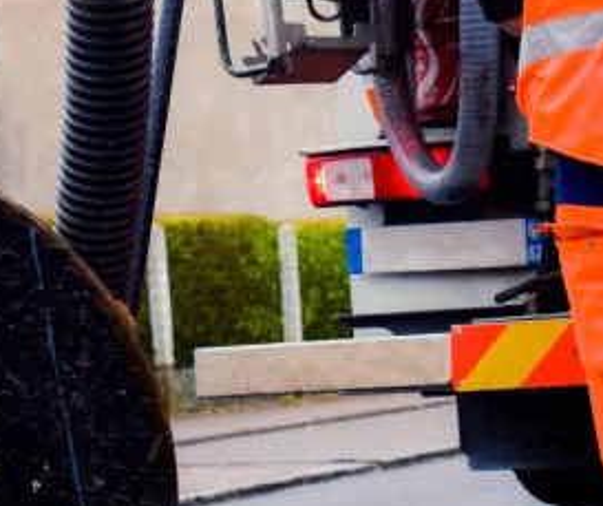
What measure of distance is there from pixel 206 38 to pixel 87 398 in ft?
67.7

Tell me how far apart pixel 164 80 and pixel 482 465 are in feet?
4.84

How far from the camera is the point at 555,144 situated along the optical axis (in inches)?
128

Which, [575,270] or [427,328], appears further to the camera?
[427,328]

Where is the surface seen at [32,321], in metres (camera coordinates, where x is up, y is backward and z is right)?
(-0.11, -3.14, -0.42)

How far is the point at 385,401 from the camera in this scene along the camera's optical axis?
1430 centimetres

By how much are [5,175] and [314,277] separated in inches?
317

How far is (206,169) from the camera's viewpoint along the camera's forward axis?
23.9 m

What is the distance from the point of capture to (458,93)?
511 centimetres

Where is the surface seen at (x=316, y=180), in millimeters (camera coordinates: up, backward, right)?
(198, -5485, 42)

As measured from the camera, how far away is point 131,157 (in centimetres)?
351

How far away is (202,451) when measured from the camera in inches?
432

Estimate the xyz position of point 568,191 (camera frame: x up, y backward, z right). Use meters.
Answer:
(0.10, -3.28, 0.44)

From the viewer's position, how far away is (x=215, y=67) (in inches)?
933

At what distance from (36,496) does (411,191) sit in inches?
90.6

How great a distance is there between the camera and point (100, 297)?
3.13 meters

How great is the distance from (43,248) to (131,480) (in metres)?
0.39

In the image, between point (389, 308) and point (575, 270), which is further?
point (389, 308)

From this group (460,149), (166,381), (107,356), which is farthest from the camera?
(166,381)

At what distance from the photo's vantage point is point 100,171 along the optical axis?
137 inches

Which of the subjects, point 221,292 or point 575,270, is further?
point 221,292

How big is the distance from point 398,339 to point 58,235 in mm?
1394

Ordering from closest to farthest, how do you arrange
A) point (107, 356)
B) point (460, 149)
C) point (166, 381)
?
point (107, 356)
point (460, 149)
point (166, 381)
